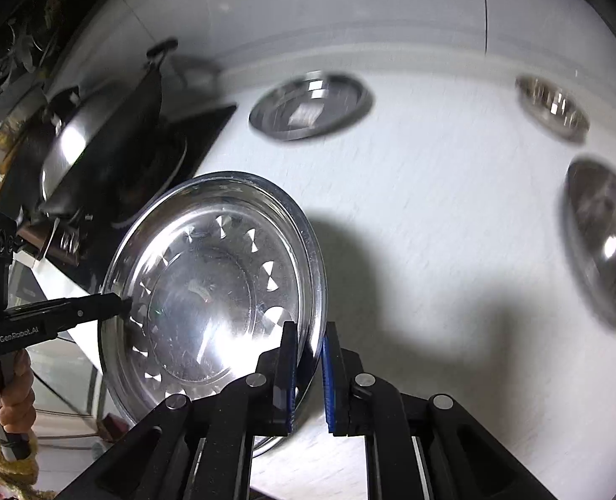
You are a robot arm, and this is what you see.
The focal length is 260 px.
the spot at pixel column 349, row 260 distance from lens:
21.1cm.
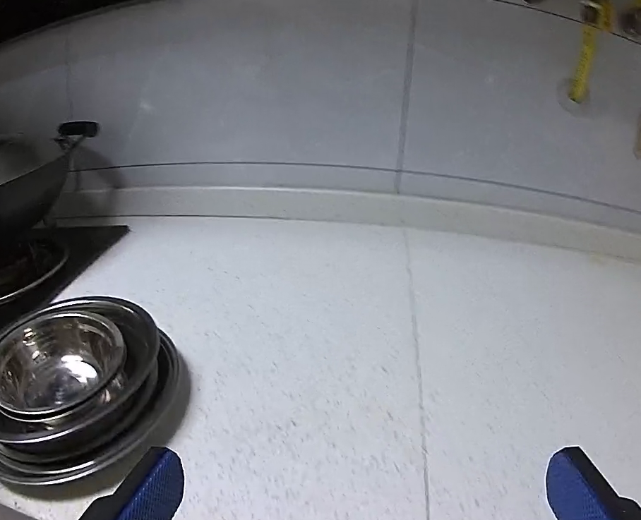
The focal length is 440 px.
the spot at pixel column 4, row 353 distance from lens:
31.4cm.
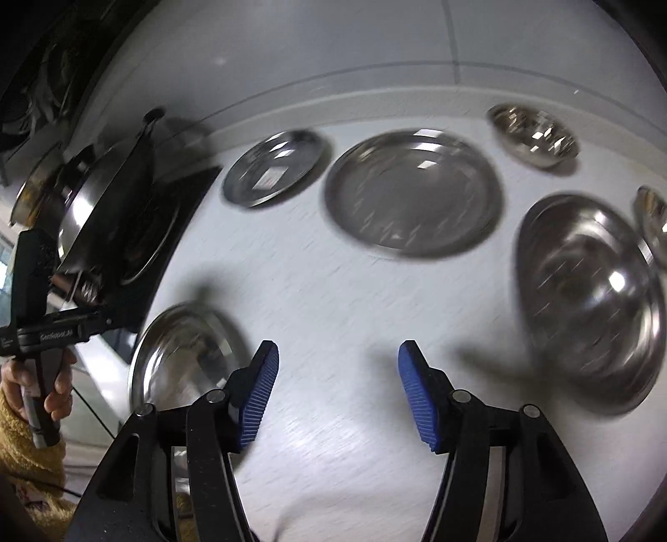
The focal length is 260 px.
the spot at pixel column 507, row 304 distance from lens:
17.4cm.
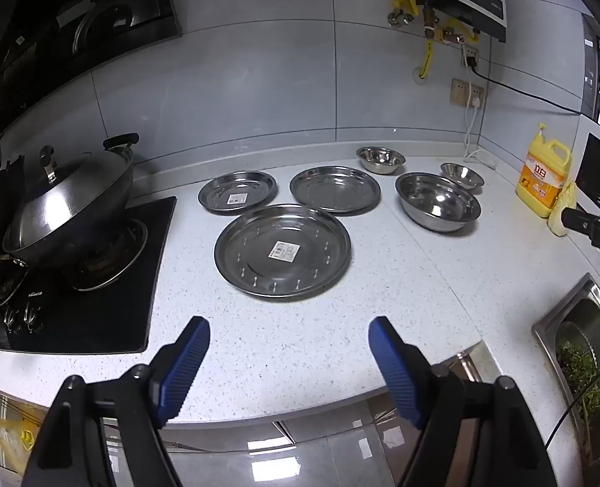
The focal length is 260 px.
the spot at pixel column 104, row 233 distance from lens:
33.0cm.
